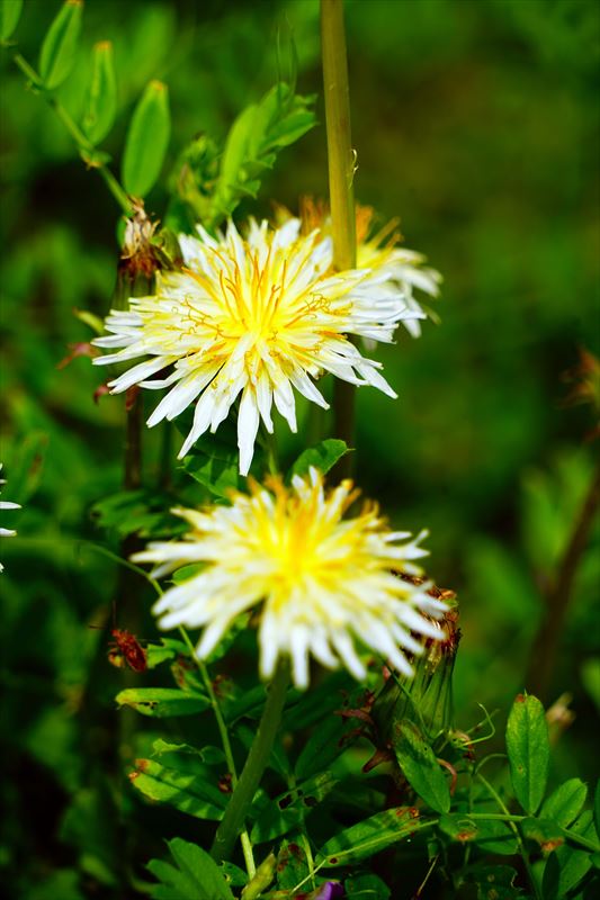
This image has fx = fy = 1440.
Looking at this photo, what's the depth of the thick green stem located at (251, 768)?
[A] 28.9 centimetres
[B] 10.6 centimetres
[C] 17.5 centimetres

[C]

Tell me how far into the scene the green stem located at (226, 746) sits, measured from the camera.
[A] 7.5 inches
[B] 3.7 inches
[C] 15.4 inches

[A]

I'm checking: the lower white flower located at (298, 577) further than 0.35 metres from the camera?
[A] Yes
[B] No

[B]

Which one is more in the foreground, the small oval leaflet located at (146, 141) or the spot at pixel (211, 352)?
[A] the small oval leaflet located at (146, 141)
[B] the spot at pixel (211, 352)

[B]

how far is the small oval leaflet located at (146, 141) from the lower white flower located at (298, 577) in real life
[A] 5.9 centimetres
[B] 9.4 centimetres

[B]

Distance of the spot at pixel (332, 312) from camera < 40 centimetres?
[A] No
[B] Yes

[B]

